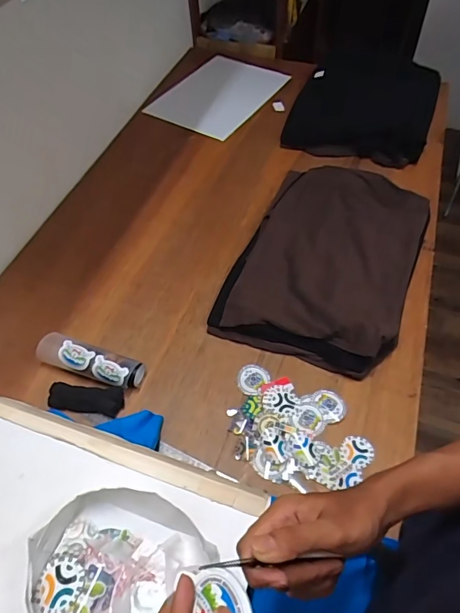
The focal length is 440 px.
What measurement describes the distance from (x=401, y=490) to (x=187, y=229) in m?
0.774

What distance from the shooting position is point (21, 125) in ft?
3.477

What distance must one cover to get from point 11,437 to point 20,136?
2.576 ft

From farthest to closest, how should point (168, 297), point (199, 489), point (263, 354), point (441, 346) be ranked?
point (441, 346)
point (168, 297)
point (263, 354)
point (199, 489)

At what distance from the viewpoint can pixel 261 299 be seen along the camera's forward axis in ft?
2.845

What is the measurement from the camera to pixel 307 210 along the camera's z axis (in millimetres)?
979

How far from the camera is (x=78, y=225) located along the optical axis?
106.3 cm

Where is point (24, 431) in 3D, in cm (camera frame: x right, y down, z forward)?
(-27.0, 16.5, 58.1)

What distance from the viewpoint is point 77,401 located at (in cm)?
77.3

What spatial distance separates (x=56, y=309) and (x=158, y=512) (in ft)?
1.813

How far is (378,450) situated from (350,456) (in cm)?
5.2

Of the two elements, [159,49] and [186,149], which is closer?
[186,149]

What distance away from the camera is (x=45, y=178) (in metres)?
1.165

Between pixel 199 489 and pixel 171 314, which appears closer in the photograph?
pixel 199 489

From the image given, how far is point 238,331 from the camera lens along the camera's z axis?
2.793 ft

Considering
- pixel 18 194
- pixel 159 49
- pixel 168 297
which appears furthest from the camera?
pixel 159 49

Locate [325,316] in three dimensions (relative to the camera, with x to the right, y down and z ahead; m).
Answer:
(0.182, 0.018, 0.836)

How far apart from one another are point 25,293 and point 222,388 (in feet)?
1.525

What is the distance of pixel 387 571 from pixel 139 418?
43.4cm

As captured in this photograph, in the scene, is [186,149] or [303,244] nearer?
[303,244]

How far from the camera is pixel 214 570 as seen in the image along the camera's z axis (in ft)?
0.987

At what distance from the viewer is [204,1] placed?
184.7 centimetres

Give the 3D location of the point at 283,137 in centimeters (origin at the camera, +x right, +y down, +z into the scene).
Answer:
(16.0, -49.9, 132.1)
